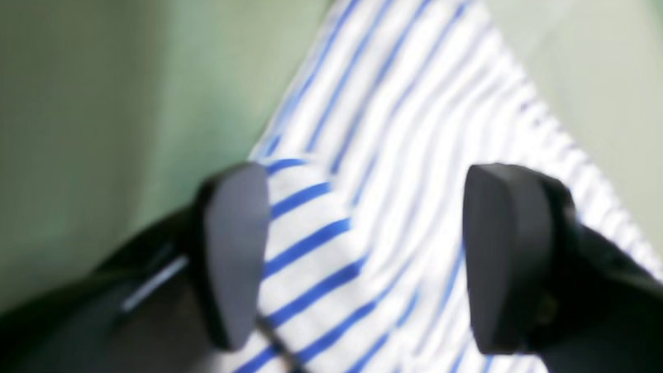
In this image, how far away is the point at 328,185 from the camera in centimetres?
21.5

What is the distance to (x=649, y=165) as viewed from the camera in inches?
14.58

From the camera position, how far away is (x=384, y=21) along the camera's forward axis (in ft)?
0.819

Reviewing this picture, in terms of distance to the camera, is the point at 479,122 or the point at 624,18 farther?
the point at 624,18

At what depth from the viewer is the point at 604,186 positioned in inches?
13.10

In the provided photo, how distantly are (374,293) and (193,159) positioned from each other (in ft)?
0.340

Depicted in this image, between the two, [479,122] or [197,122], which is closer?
[197,122]

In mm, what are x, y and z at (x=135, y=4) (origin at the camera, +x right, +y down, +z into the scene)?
(-78, -73, 194)

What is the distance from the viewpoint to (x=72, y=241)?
17.6 cm

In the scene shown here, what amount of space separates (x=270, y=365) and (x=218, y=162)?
9.1 cm

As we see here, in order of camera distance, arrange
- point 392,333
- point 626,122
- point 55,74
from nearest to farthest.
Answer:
point 55,74
point 392,333
point 626,122

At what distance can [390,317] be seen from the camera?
0.225 metres

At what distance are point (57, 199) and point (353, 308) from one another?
4.95 inches

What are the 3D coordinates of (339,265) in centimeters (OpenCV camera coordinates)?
(0.4, 3.7, 20.4)

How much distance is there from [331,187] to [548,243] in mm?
144

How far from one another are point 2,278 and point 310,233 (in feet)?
0.369

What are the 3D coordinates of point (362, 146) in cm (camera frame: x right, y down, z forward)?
(1.7, -2.0, 23.5)

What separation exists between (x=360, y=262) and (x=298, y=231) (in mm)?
35

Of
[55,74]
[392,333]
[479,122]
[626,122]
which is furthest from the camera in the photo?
[626,122]

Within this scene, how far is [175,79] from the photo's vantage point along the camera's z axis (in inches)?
7.80

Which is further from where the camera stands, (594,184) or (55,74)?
(594,184)

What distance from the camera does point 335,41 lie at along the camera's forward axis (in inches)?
9.25

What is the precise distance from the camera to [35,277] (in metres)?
0.170
